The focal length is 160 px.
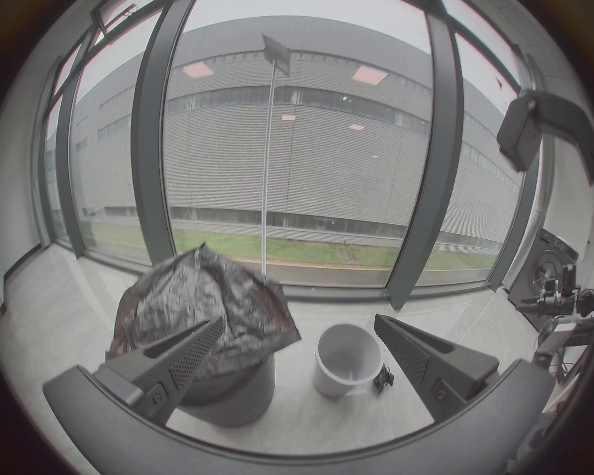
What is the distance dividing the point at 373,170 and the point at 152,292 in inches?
36.04

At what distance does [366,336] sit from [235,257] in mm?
780

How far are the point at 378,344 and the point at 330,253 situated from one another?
546 millimetres

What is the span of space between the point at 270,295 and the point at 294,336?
0.087 m

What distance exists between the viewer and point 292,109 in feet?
1.931

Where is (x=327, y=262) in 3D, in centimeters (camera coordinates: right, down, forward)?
(17.7, 13.8, 93.5)

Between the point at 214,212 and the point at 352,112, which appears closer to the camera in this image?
the point at 352,112

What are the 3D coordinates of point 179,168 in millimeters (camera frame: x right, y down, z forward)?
(-614, -371, 681)

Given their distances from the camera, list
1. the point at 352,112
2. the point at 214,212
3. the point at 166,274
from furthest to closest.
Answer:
1. the point at 214,212
2. the point at 352,112
3. the point at 166,274

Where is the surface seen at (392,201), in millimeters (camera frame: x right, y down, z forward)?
(509, -202, 770)

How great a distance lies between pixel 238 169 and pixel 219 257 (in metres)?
0.534

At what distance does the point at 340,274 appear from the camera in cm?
97.1

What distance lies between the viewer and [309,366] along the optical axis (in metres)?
0.566

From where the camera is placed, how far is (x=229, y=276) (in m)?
0.299

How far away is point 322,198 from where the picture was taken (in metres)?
0.775

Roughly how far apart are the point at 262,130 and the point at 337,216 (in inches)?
21.76

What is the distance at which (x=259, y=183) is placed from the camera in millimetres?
742

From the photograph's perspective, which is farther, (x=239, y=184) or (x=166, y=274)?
(x=239, y=184)

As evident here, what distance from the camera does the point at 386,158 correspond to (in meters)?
0.676

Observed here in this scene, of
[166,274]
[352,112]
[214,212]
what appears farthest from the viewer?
[214,212]

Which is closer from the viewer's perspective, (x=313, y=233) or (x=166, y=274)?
(x=166, y=274)

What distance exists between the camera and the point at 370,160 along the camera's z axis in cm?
68.5

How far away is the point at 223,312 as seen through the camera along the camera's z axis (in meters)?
0.256
